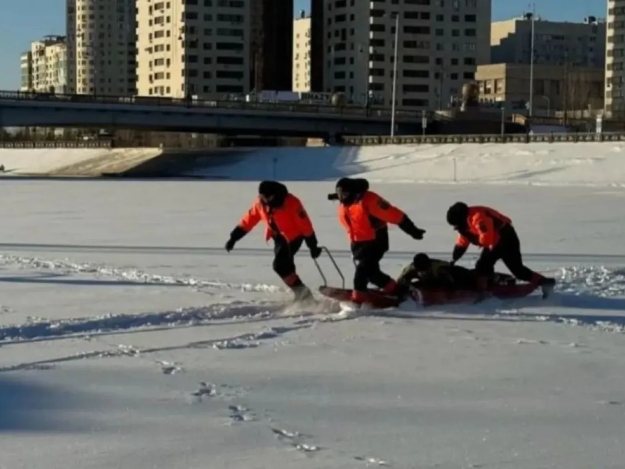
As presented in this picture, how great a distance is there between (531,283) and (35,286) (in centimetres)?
656

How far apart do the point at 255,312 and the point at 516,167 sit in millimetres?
49552

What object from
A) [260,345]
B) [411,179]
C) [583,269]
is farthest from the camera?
[411,179]

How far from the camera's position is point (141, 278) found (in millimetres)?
14733

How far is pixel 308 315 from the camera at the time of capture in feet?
37.2

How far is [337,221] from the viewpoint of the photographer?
25068 mm

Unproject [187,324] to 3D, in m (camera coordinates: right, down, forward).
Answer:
(-1.31, 0.94, 10.88)

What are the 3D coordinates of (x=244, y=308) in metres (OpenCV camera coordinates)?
(-0.77, 0.84, 11.81)

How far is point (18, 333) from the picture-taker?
403 inches

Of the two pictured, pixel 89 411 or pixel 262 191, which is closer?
pixel 89 411

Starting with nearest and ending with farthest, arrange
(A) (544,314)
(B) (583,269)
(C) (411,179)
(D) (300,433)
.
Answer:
(D) (300,433) → (A) (544,314) → (B) (583,269) → (C) (411,179)

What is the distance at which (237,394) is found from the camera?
7551 millimetres

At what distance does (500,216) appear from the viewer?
1207 cm

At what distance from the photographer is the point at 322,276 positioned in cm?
1287

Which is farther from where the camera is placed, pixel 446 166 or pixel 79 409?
pixel 446 166

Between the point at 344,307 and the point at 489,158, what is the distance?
52449 mm

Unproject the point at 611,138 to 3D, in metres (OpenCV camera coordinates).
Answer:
(17.36, -5.59, 60.75)

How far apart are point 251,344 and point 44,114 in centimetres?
6847

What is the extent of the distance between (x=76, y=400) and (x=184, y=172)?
232 ft

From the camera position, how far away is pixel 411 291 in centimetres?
1178

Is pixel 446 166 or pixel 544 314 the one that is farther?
pixel 446 166

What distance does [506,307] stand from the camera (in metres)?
11.7

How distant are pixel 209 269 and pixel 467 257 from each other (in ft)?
14.2
